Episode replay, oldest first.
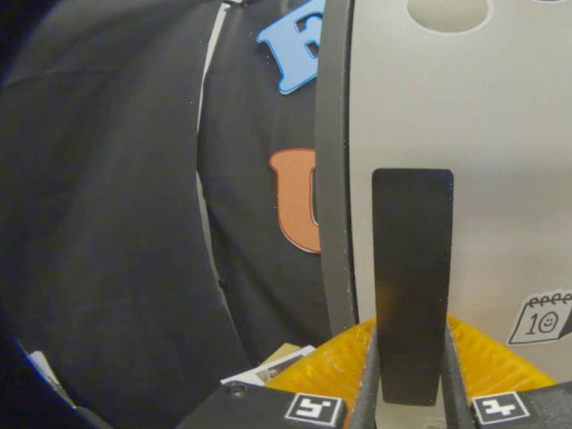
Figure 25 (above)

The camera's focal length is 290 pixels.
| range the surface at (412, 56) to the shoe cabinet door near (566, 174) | 10 centimetres |
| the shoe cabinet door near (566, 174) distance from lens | 9 centimetres |
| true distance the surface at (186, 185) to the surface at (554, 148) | 92 centimetres |
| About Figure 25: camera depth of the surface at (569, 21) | 7 centimetres |
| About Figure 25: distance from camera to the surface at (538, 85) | 9 centimetres |
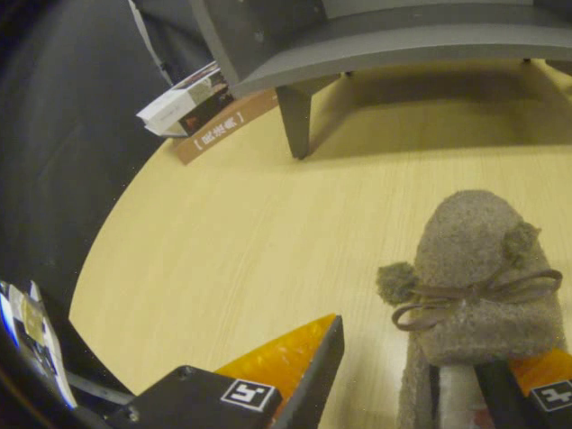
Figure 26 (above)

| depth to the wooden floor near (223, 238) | 32 centimetres |
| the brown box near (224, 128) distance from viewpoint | 49 centimetres |
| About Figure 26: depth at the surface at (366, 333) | 18 centimetres |
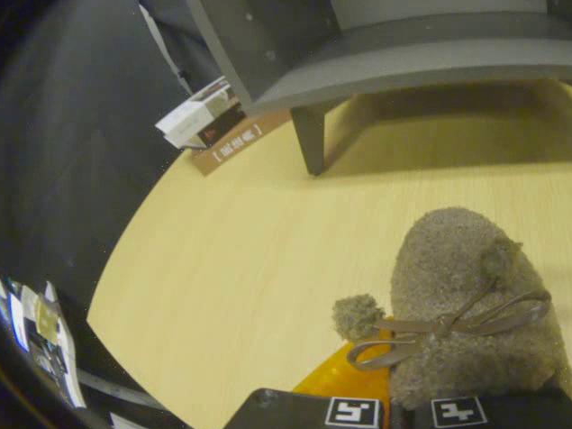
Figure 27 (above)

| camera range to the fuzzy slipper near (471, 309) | 10 centimetres |
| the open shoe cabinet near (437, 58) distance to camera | 18 centimetres |
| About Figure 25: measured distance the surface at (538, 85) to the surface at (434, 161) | 7 centimetres |
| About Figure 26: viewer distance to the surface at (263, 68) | 26 centimetres |
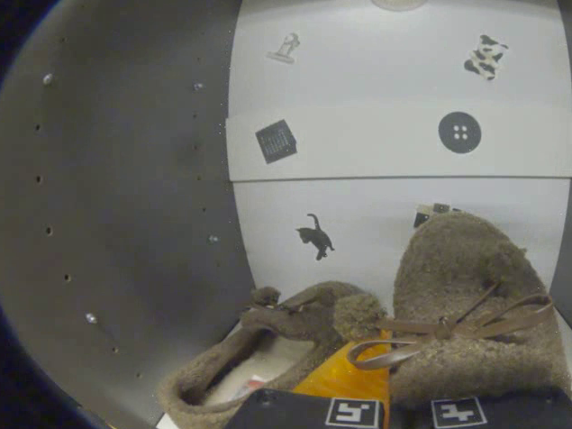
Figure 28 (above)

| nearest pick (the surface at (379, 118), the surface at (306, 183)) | the surface at (379, 118) |
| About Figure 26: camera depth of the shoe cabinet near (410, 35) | 19 centimetres |
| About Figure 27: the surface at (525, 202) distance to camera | 19 centimetres |
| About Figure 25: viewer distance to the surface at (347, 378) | 9 centimetres |
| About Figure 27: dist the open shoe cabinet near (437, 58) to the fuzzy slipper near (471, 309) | 22 centimetres |
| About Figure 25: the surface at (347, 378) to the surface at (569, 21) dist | 22 centimetres |
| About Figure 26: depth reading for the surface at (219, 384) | 8 centimetres |
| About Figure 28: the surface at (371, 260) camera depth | 28 centimetres |
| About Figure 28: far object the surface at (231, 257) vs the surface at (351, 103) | the surface at (231, 257) |
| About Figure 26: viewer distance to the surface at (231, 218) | 33 centimetres |
